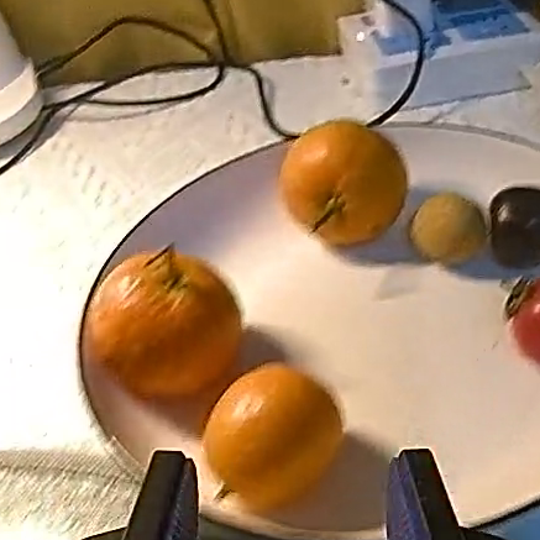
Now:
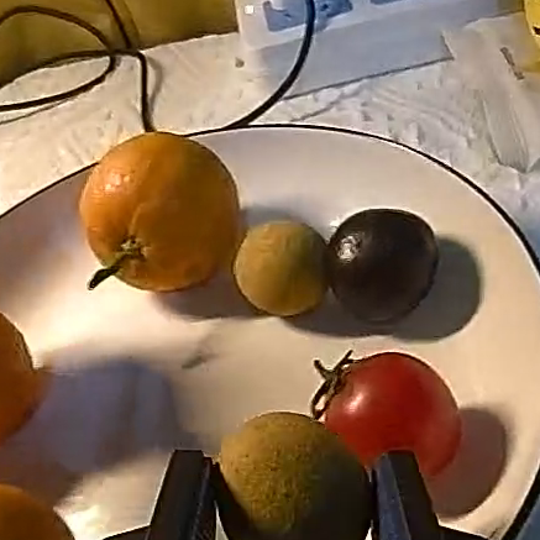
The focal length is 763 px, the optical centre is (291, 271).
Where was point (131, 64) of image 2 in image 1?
[240, 76]
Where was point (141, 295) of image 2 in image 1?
[321, 248]
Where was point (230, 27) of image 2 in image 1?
[332, 52]
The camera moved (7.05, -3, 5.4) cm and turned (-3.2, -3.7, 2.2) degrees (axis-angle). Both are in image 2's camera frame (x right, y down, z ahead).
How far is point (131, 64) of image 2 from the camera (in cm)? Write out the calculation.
Match in image 1: (240, 76)
Lens distortion: too large to triangulate
Depth by eye ≈ 35.6 cm
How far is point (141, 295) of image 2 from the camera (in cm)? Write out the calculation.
Match in image 1: (321, 248)
Lens distortion: small
Corrected for the turn = (321, 248) rotated by (3.2, 3.7, -2.2) degrees = (369, 203)
Shift in x = 369 - 141 = 228 px
Pixels from centre = 369 - 291 = 78 px
Depth = (focal length · move right - pixels from centre · move ahead) / shift = (763 · 7.05 - 78 · 5.4) / 228 = (5379.15 - 421.2) / 228 = 4957.95 / 228 = 21.7 cm
